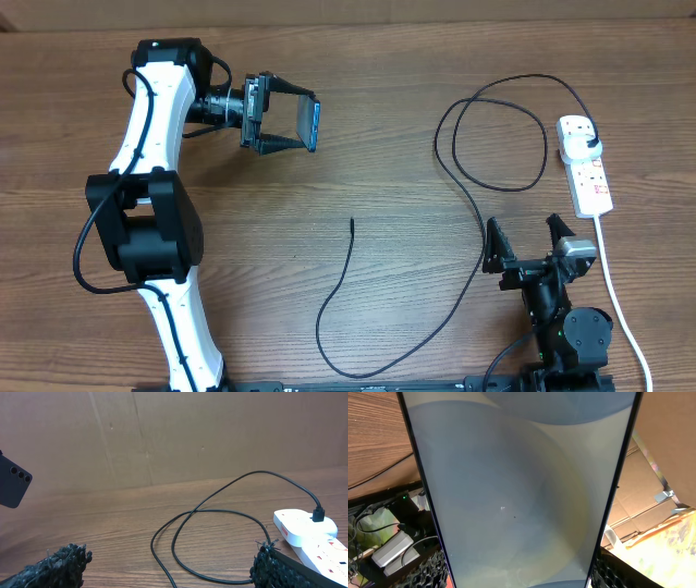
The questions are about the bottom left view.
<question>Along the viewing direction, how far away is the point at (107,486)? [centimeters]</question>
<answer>around 68.7 cm</answer>
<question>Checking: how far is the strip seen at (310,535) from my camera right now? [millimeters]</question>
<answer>around 262 mm</answer>
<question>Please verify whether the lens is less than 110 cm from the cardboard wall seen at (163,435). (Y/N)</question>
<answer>Y</answer>
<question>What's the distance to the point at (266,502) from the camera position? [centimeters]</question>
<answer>around 44.0 cm</answer>
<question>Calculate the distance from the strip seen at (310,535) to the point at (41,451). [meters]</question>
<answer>around 0.828 m</answer>
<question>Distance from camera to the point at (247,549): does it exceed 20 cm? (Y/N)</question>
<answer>Y</answer>
